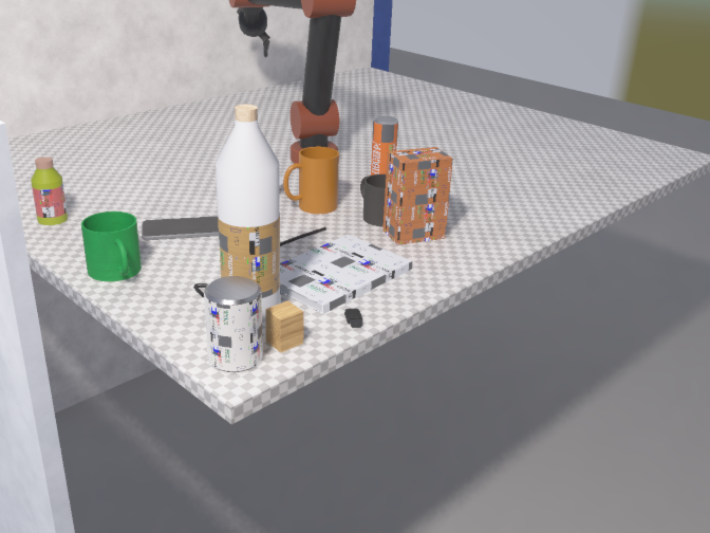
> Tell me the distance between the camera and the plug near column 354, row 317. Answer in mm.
It's about 1156 mm away.
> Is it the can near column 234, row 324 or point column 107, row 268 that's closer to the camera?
That's the can near column 234, row 324.
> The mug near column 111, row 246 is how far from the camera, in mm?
It's 1221 mm away.
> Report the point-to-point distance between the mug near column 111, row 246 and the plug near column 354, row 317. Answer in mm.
Just about 400 mm.
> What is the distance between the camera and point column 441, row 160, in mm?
It's 1363 mm away.
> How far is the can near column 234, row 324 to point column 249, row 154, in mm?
Approximately 228 mm.
